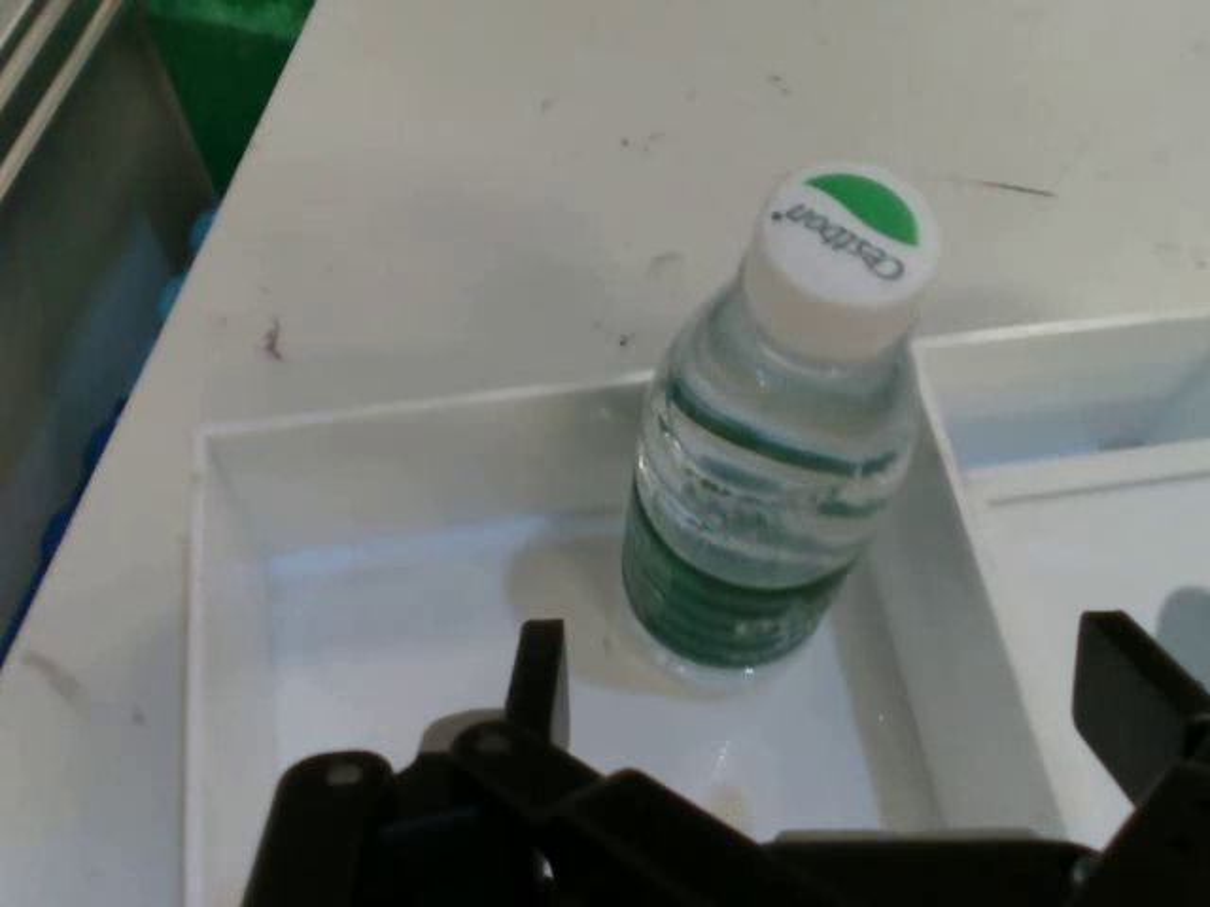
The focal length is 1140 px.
Q1. Would you mind estimating how wide the bottle is in centimetres? No need to be exact.
A1. About 6 centimetres.

Q2. I need to know which is nearer the camera, the bottle or the box.
A2. The bottle.

